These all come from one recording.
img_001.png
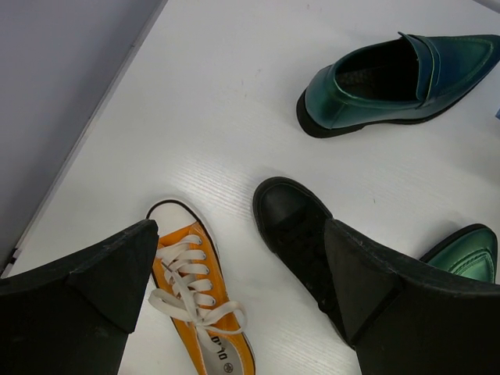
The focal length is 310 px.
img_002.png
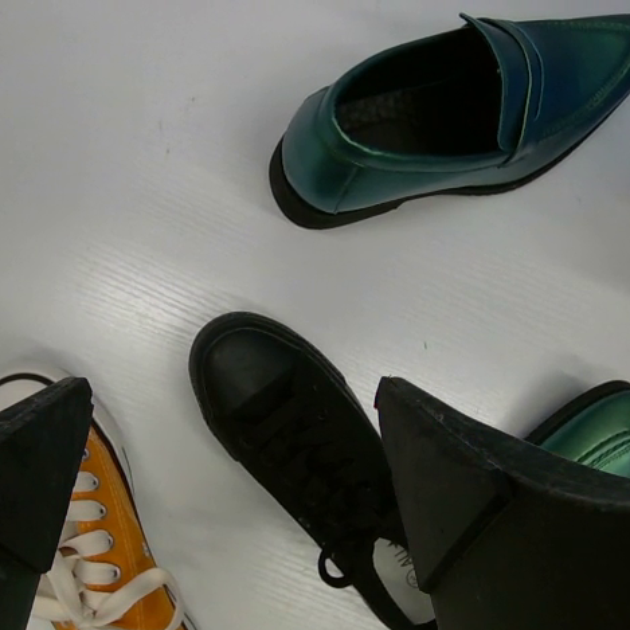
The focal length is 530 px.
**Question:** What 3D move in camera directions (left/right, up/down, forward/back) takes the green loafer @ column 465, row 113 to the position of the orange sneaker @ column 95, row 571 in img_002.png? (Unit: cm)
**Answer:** left by 22.0 cm, then down by 26.7 cm, then back by 6.1 cm

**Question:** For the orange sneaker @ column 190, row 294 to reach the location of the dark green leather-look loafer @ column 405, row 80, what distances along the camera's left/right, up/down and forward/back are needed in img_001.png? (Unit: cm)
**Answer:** right by 25.3 cm, then up by 24.4 cm, then forward by 6.3 cm

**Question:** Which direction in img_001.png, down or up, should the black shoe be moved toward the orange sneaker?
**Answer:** down

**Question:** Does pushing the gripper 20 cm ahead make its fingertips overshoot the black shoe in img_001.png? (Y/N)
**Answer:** Y

